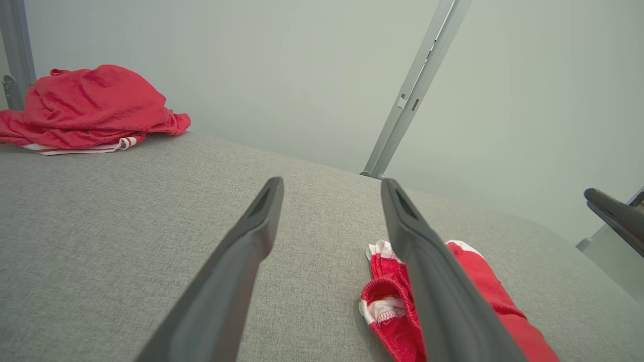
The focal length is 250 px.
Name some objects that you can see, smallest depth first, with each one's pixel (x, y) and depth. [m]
1. red cloth garment: [386, 304]; 0.214 m
2. red cloth garment: [105, 108]; 0.299 m

